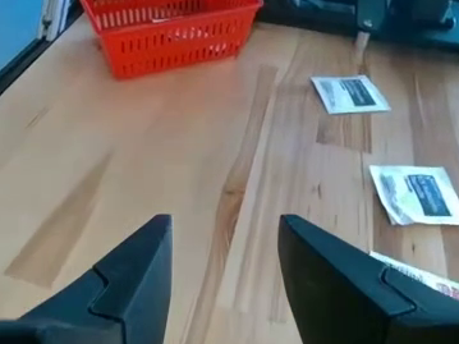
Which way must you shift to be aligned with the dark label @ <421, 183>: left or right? From what I can see, right.
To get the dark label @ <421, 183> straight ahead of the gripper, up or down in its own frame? Go down.
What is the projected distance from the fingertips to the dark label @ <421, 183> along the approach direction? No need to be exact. About 18 cm.
